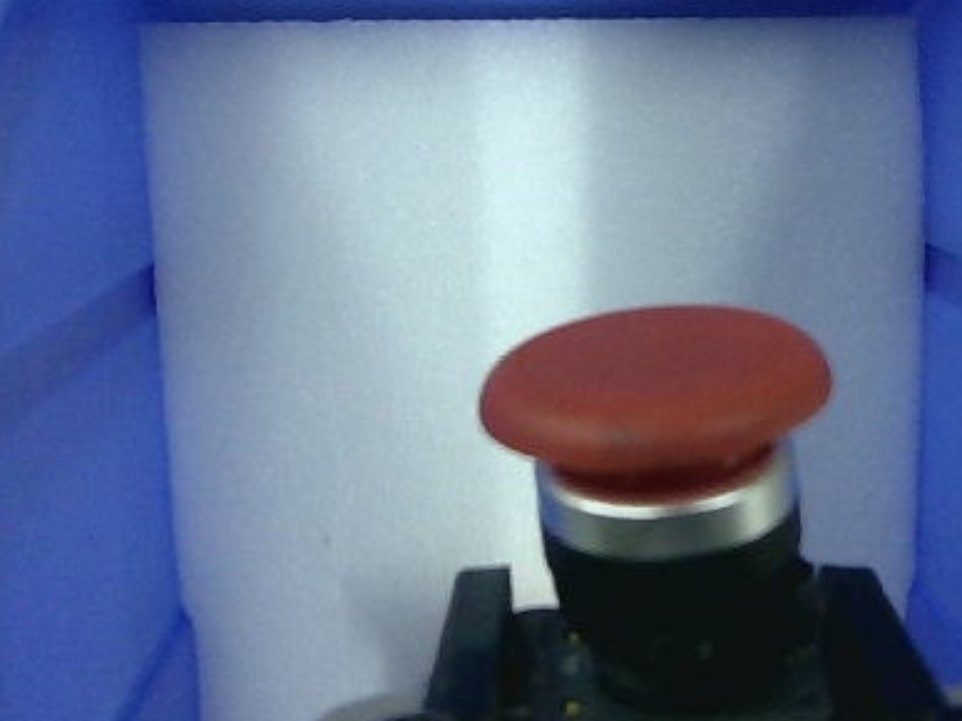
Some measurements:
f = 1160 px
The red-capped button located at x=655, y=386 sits 5 inches from the camera.
